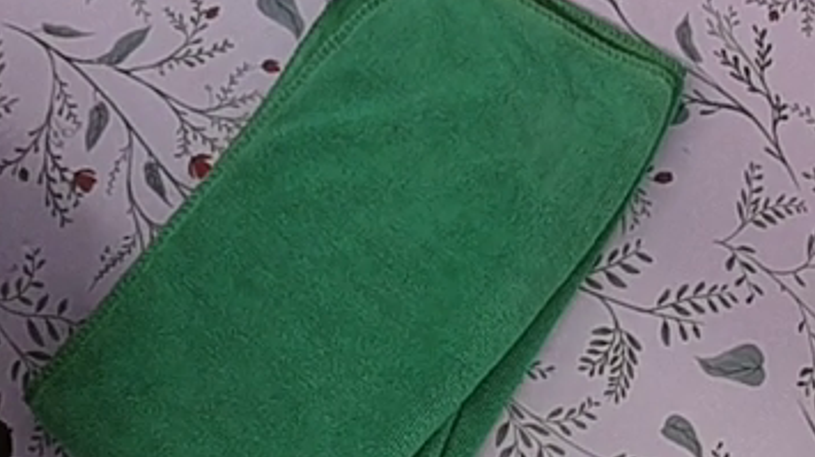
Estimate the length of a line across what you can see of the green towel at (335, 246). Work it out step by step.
Actual size: about 14.7 cm
Opposite edges: (214, 171), (528, 366)
Size in the image = sqrt((528 - 214)^2 + (366 - 171)^2) = 370 px
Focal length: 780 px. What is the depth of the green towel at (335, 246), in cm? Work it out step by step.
Distance = focal length * actual size / size in the image = 780 * 14.7 / 370 = 31.0 cm
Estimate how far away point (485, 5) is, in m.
0.336
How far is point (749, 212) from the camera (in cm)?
33.9
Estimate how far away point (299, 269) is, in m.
0.296
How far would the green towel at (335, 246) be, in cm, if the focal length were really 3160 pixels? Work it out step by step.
Distance = focal length * actual size / size in the image = 3160 * 14.7 / 370 = 125.5 cm
